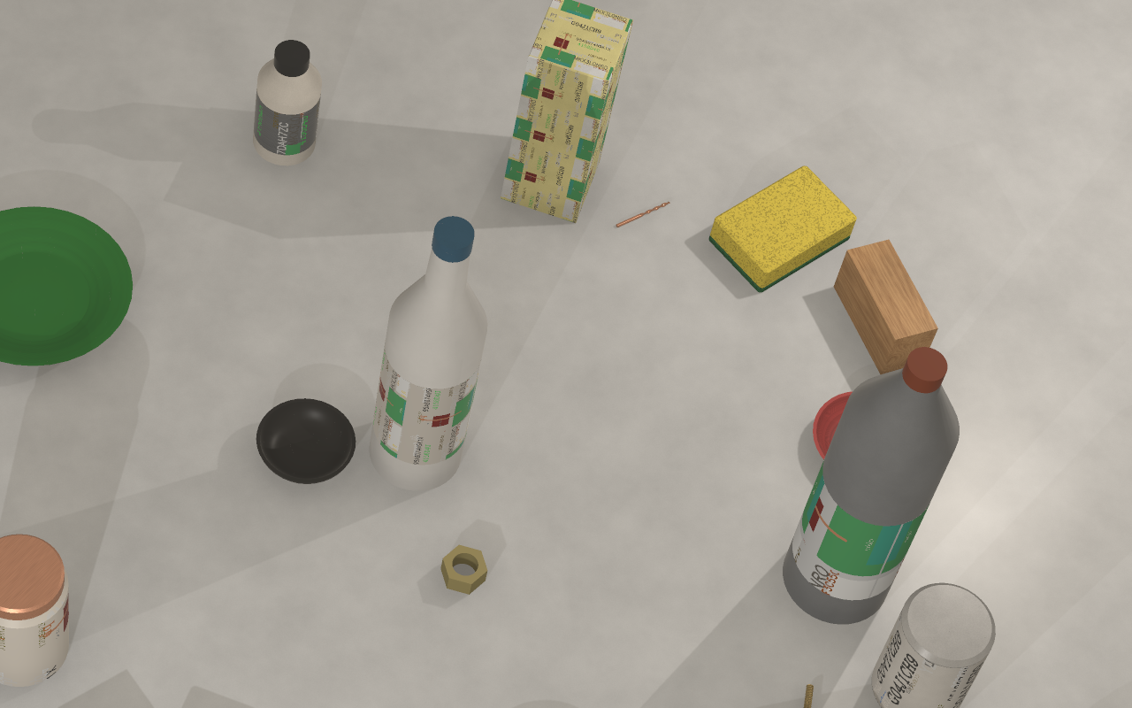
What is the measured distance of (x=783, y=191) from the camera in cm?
250.8

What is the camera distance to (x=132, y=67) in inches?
99.48

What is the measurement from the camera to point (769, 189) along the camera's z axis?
2507 millimetres

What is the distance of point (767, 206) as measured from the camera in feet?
8.190

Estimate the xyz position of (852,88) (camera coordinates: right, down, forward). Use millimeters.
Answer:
(263, -244, 2630)

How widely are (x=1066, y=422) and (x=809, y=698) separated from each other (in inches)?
14.71

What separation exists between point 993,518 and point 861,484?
0.910ft

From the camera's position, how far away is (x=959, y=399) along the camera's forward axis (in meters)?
2.448

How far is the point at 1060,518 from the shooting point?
2393 millimetres

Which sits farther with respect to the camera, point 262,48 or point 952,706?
point 262,48

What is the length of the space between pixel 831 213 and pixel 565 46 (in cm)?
30.5

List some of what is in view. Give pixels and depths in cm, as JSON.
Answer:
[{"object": "can", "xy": [934, 649], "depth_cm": 217.6}, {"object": "nut", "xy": [467, 558], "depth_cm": 228.2}]

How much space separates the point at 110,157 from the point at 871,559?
0.753 metres

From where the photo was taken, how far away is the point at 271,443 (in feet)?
7.608

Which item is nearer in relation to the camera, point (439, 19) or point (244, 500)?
point (244, 500)

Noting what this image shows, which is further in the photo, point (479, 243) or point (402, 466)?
point (479, 243)

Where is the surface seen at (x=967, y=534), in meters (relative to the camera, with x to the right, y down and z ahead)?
(0.333, 0.150, 2.371)

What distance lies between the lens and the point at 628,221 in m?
2.503
